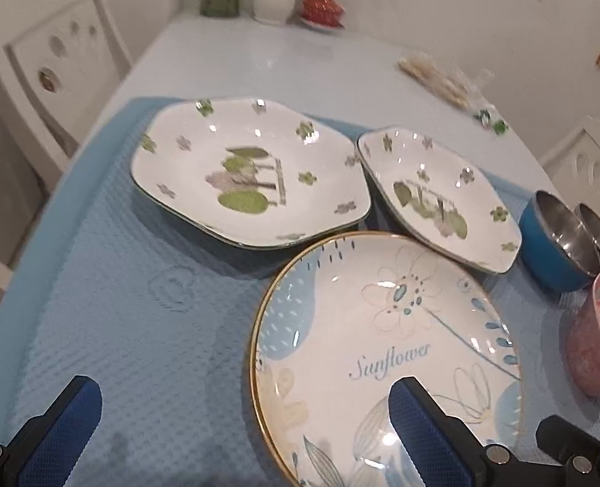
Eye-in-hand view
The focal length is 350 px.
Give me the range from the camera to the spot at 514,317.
284mm.
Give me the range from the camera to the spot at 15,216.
893mm.
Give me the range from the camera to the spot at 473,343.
239mm.
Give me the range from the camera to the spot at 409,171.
365mm.
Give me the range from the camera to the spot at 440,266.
257mm.
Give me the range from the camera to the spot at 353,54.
662mm.
